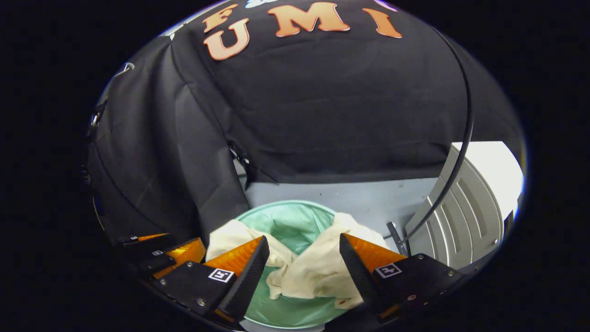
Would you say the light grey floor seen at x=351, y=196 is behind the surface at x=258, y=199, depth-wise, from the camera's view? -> Nope.
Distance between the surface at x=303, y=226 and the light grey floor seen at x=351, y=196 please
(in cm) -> 73.7 cm.
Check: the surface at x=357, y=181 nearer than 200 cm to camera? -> Yep.
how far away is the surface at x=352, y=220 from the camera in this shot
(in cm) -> 28.5 cm.
